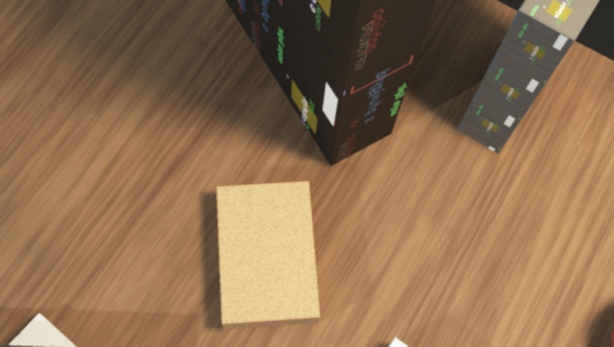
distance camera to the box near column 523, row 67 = 0.516 m.
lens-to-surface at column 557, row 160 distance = 0.627 m.
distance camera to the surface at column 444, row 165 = 0.622 m.
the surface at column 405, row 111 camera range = 0.637 m.
